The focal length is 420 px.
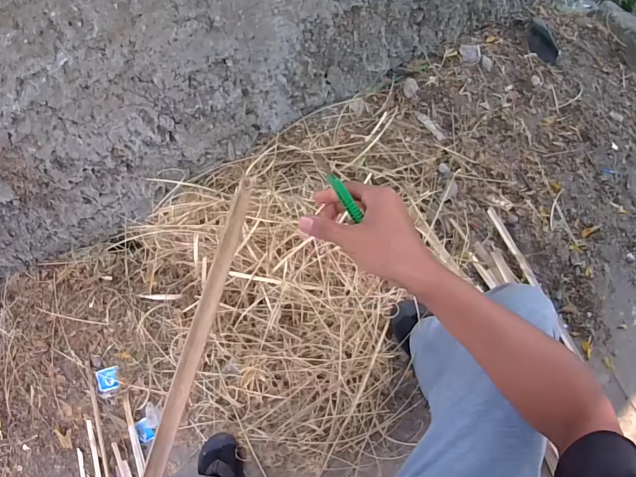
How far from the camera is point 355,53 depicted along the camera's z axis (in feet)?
3.567

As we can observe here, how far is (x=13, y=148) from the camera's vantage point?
0.748 m

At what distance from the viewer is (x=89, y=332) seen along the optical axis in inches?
37.41

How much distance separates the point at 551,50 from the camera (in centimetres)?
120.9

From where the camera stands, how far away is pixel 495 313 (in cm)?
35.5

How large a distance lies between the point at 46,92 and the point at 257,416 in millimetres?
856

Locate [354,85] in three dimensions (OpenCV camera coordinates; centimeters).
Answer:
(12.2, -44.8, 117.4)

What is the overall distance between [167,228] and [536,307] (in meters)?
0.811

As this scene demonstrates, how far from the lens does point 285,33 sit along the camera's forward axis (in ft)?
3.025

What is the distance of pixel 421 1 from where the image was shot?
1064mm

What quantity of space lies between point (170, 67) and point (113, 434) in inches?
35.71

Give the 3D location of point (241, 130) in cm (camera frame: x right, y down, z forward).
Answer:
(-20.6, -29.4, 108.8)

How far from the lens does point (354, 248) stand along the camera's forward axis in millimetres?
393

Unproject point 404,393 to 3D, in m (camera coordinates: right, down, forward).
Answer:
(0.198, 0.335, 0.846)

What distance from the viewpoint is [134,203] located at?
1.069m

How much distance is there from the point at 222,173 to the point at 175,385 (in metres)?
0.812

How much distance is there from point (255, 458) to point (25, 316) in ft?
2.471

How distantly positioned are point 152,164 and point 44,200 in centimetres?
31.0
